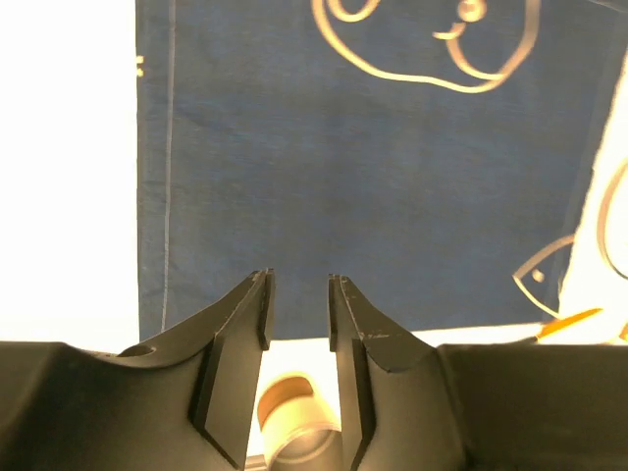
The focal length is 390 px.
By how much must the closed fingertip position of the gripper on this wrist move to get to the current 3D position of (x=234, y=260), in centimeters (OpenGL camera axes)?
(-6.2, -0.1, -17.8)

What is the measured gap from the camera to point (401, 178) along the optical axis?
35.4cm

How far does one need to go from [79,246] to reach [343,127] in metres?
0.23

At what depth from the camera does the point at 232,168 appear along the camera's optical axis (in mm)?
307

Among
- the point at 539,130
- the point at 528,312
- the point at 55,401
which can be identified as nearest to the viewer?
the point at 55,401

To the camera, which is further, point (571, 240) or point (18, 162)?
point (571, 240)

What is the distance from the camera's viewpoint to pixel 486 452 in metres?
0.03

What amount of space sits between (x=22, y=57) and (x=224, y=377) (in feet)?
0.91

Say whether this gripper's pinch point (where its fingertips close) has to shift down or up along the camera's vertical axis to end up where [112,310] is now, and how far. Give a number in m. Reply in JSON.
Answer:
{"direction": "down", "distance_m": 0.041}

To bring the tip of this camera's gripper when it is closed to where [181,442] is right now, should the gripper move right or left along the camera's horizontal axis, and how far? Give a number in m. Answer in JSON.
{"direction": "left", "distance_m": 0.018}

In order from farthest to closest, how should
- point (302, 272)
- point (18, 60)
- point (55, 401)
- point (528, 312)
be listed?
point (528, 312) → point (302, 272) → point (18, 60) → point (55, 401)

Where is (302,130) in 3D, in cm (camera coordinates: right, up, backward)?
(-0.9, 8.9, -31.6)

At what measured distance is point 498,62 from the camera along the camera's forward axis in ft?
1.16

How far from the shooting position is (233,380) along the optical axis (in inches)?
3.92

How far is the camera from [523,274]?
43.3cm

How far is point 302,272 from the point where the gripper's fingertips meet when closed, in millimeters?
200

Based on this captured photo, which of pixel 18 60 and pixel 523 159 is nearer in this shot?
pixel 18 60

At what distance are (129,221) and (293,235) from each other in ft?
0.43

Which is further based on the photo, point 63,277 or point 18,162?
point 63,277

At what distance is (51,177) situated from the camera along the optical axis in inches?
10.73

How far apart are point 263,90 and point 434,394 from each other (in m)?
0.30

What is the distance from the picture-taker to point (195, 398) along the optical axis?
7.0 centimetres

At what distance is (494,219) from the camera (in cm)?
40.0

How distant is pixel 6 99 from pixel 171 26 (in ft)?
0.39

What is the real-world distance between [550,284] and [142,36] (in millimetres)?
481

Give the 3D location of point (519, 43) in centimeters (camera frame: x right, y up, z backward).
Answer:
(19.1, 18.2, -35.5)

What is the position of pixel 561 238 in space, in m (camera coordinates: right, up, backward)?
(0.283, 0.000, -0.436)
